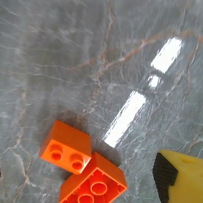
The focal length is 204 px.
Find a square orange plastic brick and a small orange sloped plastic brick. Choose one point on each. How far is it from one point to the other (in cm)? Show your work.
Square orange plastic brick: at (93, 187), depth ≈ 16.0 cm
Small orange sloped plastic brick: at (64, 148), depth ≈ 14.1 cm
Offset in the image plane ≈ 4.4 cm
Depth offset = 16.0 - 14.1 = 1.9 cm
Total distance = sqrt(offset in the image plane^2 + depth offset^2) = sqrt(4.4^2 + 1.9^2) = 4.8 cm
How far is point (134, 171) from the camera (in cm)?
17.9
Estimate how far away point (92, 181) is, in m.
0.16
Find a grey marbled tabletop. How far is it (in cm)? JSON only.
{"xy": [11, 37], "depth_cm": 14.6}
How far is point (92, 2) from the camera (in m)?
0.14
